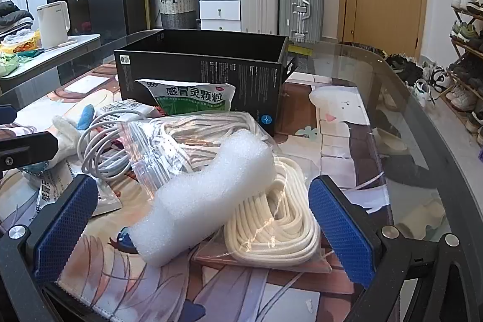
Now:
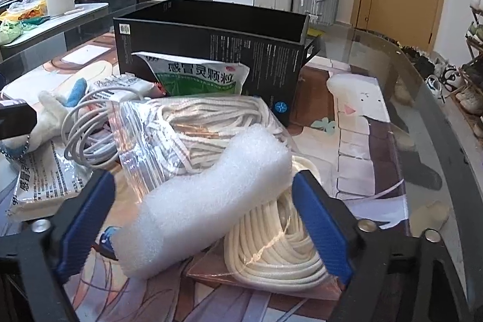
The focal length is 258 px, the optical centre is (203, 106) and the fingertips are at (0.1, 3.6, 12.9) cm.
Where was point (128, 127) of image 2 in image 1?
[137, 142]
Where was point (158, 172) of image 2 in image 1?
[165, 175]
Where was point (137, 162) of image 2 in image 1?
[147, 169]
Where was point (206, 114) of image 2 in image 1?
[202, 128]
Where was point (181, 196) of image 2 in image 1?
[186, 188]
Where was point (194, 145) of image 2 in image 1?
[193, 152]
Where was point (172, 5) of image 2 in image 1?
[164, 35]
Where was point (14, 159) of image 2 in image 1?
[34, 175]
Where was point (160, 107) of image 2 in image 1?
[163, 124]
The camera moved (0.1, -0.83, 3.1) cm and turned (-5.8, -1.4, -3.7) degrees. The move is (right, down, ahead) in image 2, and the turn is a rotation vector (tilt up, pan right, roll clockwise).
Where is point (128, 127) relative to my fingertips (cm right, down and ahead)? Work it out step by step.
In image 1: (137, 142)
Lens distortion: small
With the camera's turn undone = (137, 142) rotated by (5.8, 1.4, 3.7) degrees = (143, 111)
Shift in y = 111 - 127 = -16 px
Pixels from centre = 111 - 106 = 5 px
Depth = (focal length · move down - pixels from centre · move ahead) / shift = (258 · (-0.83) - 5 · 3.1) / (-16) = (-214.14 - 15.5) / (-16) = -229.64 / (-16) = 14.4 cm
Right of the camera = (x - centre x) · depth / focal length = (128 - 203) · 14.4 / 258 = -4.2 cm
Down from the camera = (y - centre y) · depth / focal length = (127 - 106) · 14.4 / 258 = 1.2 cm
From the fingertips = (right, down, depth) - fingertips = (-4.2, 1.2, 14.4) - (0.1, 3.6, 12.9) = (-4.3, -2.4, 1.5) cm
Between the fingers? no
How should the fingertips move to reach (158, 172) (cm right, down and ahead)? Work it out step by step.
In image 1: (165, 175)
Lens distortion: small
With the camera's turn undone = (165, 175) rotated by (5.8, 1.4, 3.7) degrees = (169, 145)
Shift in y = 145 - 172 = -27 px
Pixels from centre = 145 - 106 = 39 px
Depth = (focal length · move down - pixels from centre · move ahead) / shift = (258 · (-0.83) - 39 · 3.1) / (-27) = (-214.14 - 120.9) / (-27) = -335.04 / (-27) = 12.4 cm
Right of the camera ≈ -2.3 cm
Down from the camera ≈ 3.3 cm
From the fingertips = (right, down, depth) - fingertips = (-2.3, 3.3, 12.4) - (0.1, 3.6, 12.9) = (-2.4, -0.3, -0.5) cm
Between the fingers? maybe
